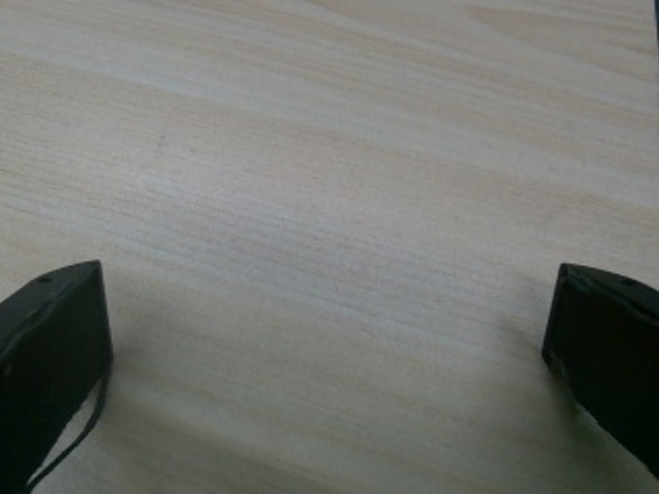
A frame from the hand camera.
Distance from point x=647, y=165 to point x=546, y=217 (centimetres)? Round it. Roughly 4 cm in a straight line.
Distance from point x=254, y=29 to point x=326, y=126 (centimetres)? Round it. Roughly 5 cm in a straight line.
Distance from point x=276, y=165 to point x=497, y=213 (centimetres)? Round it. Roughly 6 cm in a straight line.
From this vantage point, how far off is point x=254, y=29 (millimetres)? 145 mm from the camera.
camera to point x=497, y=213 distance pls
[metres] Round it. Its depth is about 0.12 m.
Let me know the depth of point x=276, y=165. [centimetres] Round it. The camera is 12 cm from point x=276, y=165.
